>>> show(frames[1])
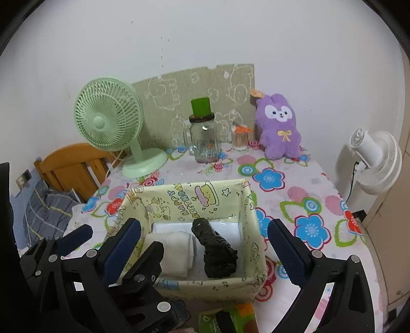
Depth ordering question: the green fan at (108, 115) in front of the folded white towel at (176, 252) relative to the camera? nope
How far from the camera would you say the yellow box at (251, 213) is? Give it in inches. 7.0
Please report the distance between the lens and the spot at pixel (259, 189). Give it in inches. 13.5
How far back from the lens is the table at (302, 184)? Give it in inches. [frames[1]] 12.9
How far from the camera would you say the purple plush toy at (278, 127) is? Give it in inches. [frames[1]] 15.8
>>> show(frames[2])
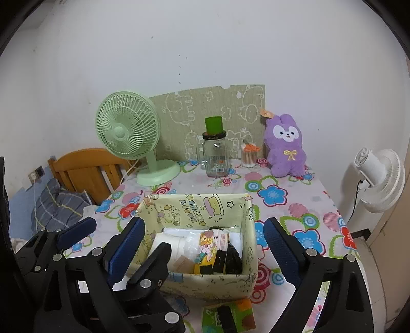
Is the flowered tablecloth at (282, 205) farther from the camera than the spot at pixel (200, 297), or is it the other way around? flowered tablecloth at (282, 205)
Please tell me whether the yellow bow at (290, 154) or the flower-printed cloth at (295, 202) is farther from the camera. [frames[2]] yellow bow
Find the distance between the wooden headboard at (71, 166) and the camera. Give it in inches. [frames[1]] 26.2
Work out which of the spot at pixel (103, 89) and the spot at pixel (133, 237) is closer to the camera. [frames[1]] spot at pixel (133, 237)
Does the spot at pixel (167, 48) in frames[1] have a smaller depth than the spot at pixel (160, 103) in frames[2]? yep
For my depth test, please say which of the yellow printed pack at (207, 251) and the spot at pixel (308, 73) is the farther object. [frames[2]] spot at pixel (308, 73)
